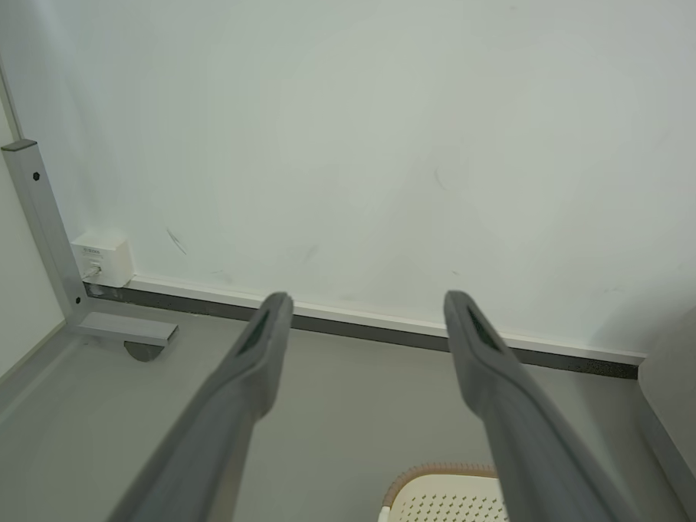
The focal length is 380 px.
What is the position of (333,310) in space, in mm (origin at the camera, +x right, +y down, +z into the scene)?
(-31, 102, 777)

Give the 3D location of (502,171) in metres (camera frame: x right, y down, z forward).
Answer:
(0.251, -0.146, 0.602)

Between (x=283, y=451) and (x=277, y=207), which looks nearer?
(x=283, y=451)

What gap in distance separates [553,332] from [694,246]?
0.935 feet

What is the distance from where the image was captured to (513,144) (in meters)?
0.579

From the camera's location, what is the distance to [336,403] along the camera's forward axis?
0.667 metres

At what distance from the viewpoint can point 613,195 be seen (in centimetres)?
59.7

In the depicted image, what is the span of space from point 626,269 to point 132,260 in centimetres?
96.4

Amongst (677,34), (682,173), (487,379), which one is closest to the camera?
(487,379)

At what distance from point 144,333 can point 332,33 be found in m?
0.574

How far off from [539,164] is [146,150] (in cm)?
66.0

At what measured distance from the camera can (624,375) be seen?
776 millimetres

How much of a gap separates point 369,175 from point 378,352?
14.66 inches

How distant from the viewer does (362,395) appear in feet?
2.265

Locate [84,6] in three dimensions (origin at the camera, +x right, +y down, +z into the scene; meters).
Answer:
(-0.393, -0.380, 0.554)

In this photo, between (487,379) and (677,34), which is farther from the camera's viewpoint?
(677,34)

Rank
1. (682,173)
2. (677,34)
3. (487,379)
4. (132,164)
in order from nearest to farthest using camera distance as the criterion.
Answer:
(487,379) → (677,34) → (682,173) → (132,164)

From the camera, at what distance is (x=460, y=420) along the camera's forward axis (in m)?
0.659

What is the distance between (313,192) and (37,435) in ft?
1.896

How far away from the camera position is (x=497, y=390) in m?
0.074

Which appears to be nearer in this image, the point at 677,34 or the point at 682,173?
the point at 677,34

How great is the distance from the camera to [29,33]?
0.581m

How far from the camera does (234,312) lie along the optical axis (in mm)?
805
